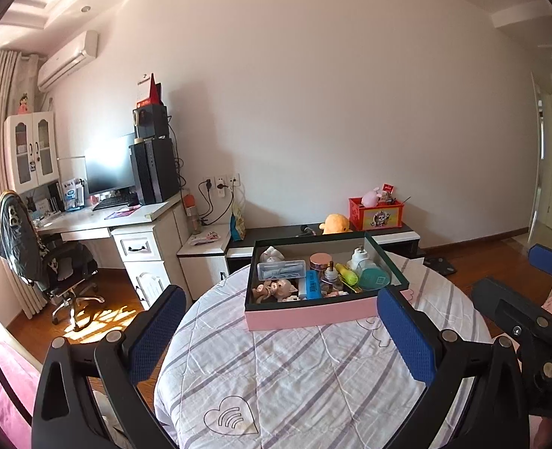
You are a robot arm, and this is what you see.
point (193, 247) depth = 50.5 in
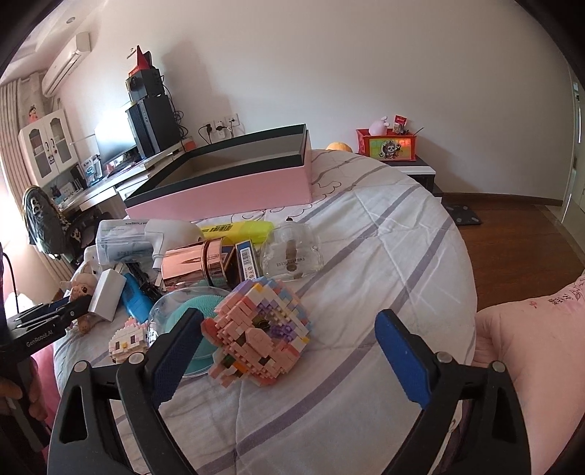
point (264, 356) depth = 3.9 in
